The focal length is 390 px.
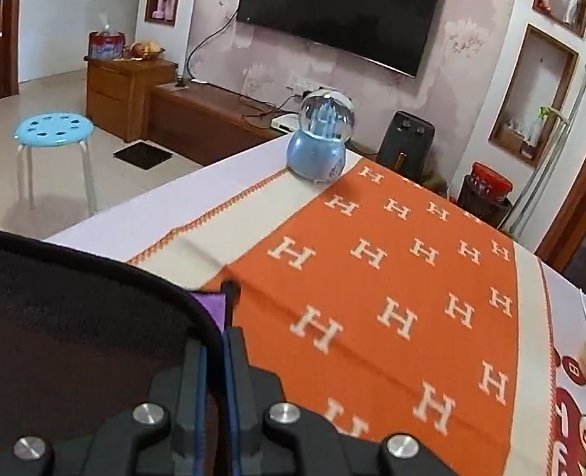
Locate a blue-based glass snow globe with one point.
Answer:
[320, 139]

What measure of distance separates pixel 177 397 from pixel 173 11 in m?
2.687

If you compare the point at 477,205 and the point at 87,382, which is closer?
the point at 87,382

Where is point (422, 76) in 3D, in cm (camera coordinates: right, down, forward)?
(70.8, -82.5, 180.6)

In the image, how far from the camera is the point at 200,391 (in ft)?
0.283

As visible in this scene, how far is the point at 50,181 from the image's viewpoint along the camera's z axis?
166.2 cm

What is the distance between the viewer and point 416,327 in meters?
0.432

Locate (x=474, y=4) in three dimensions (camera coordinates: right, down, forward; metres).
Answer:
(0.972, -1.126, 1.498)

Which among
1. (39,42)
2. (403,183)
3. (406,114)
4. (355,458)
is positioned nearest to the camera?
(355,458)

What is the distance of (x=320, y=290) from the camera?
0.434 metres

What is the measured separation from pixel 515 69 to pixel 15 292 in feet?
6.597

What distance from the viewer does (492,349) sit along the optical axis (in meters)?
0.440

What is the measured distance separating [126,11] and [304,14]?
2340mm

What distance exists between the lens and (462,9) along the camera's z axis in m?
1.544

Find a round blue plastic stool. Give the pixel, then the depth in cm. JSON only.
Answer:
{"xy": [54, 131], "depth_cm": 113.6}

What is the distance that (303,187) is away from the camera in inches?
24.64

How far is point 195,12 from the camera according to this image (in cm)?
215.5

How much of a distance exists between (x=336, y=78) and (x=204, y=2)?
100.7cm

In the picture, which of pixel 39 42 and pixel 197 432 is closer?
pixel 197 432
